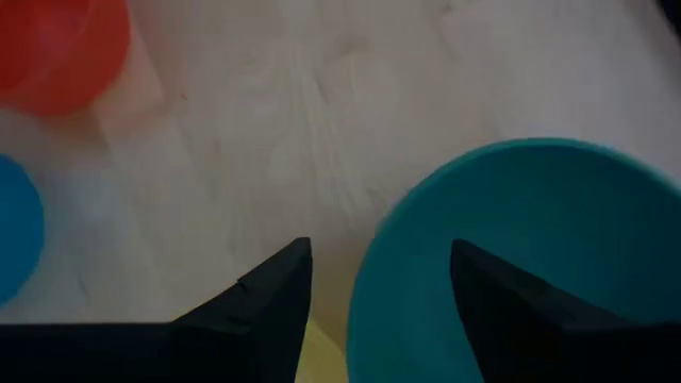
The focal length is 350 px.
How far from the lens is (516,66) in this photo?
0.21m

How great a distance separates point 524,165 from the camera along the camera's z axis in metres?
0.14

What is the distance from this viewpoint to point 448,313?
0.18 meters

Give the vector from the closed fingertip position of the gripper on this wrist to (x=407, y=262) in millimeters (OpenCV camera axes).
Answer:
(19, 13, 50)

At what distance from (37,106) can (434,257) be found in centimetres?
23.3

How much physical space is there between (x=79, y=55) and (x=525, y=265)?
256 millimetres

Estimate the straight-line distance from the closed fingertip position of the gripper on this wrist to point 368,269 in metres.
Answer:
0.02

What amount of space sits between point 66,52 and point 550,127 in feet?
0.87

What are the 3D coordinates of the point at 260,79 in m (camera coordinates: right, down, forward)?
(-0.050, -0.068, 0.208)

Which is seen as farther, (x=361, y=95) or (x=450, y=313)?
(x=361, y=95)

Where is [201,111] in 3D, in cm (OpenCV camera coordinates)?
(-8.4, -4.9, 20.7)

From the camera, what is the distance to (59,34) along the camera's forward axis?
0.695 feet

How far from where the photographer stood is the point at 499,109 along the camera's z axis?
0.20m

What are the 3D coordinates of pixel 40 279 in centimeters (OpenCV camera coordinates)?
(-17.5, 5.0, 19.8)

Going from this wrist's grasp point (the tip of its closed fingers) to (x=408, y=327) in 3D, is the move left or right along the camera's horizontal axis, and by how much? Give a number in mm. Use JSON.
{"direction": "right", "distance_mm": 21}

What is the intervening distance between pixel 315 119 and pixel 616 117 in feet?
0.58

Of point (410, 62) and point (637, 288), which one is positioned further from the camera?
point (410, 62)

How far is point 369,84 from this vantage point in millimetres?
206

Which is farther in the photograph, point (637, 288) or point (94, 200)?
point (94, 200)

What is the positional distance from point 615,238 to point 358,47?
16.6cm

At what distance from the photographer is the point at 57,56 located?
0.568 feet

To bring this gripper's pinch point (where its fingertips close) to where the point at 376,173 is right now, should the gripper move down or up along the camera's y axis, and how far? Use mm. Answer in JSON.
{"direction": "up", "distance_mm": 30}

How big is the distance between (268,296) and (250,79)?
0.561 ft

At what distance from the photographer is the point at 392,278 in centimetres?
15.1

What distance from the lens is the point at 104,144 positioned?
20.6 centimetres
